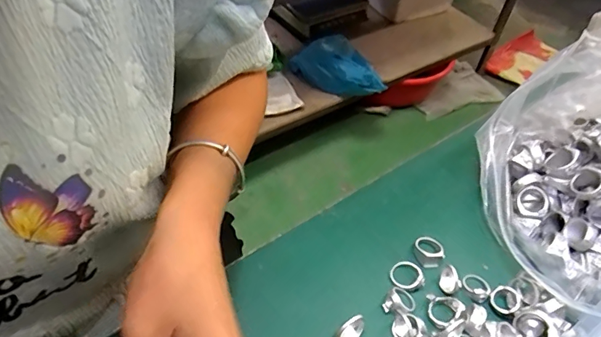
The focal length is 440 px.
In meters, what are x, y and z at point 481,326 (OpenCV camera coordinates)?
(0.125, 0.109, 0.305)

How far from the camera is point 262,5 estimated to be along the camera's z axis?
0.259 meters

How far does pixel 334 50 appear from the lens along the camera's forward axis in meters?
1.267

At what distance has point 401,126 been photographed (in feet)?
5.012

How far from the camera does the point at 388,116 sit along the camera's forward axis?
60.23 inches

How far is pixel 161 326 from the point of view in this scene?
0.691 feet

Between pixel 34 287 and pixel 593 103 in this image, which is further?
pixel 593 103

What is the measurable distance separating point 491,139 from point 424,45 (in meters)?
1.335

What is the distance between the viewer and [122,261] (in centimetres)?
31.6

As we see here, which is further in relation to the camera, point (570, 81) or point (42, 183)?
point (570, 81)

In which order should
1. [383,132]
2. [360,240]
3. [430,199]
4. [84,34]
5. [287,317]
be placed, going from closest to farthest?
[84,34], [287,317], [360,240], [430,199], [383,132]

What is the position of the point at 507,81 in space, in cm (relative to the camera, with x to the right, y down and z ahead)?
(80.8, -34.0, 171.4)

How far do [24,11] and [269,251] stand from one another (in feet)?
0.749

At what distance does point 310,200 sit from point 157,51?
1128 mm

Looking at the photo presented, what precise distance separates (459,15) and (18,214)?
1.698m

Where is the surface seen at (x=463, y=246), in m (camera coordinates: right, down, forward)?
(0.136, 0.066, 0.368)

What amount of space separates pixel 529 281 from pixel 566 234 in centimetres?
5.7

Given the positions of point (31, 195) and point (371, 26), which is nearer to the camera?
point (31, 195)

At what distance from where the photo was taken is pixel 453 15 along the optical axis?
165.7 cm

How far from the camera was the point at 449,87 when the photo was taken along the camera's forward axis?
1.694 meters

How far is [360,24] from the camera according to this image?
152.4 centimetres

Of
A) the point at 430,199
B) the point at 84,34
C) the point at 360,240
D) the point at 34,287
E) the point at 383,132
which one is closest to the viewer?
the point at 84,34

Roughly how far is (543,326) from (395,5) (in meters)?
1.514
